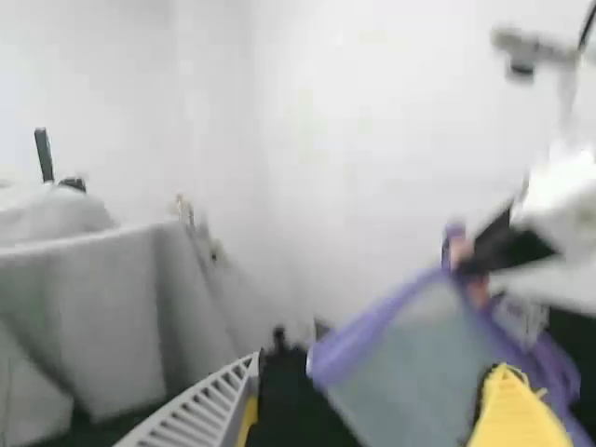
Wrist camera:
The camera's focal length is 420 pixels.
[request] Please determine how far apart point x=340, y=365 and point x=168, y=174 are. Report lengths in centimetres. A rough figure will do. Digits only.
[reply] 179
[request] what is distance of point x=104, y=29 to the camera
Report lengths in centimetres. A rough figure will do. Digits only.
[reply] 177
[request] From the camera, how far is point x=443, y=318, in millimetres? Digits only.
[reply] 286
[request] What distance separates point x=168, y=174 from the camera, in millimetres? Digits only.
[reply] 1942
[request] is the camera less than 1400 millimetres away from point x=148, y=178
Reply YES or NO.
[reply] NO
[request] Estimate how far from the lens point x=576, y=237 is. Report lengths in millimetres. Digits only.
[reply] 201
